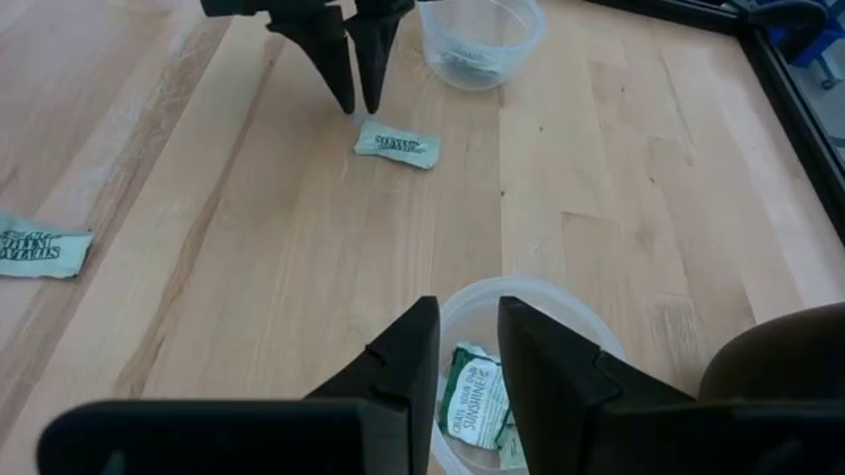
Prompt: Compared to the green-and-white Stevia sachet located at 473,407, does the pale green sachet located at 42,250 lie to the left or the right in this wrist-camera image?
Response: Left

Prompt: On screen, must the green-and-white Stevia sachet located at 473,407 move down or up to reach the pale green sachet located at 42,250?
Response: Up

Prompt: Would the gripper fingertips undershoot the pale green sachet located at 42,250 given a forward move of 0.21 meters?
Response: Nope

